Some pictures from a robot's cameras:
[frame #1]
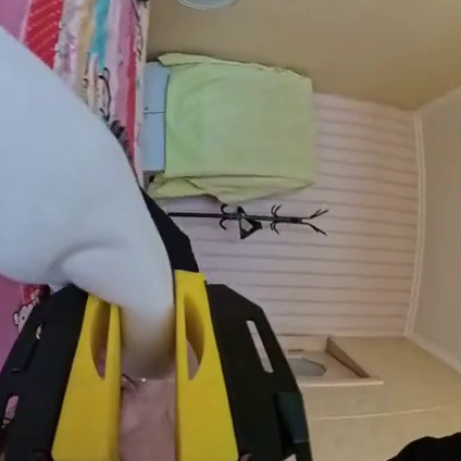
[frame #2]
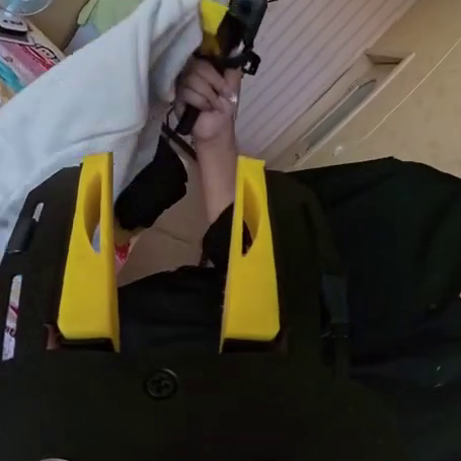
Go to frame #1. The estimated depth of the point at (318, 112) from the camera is 2.43 meters.
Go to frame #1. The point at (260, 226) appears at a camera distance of 2.29 meters.
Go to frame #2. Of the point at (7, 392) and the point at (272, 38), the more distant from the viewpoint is the point at (272, 38).
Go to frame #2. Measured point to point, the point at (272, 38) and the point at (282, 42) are 0.09 meters apart.
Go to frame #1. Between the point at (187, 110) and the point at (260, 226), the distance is 0.96 meters.
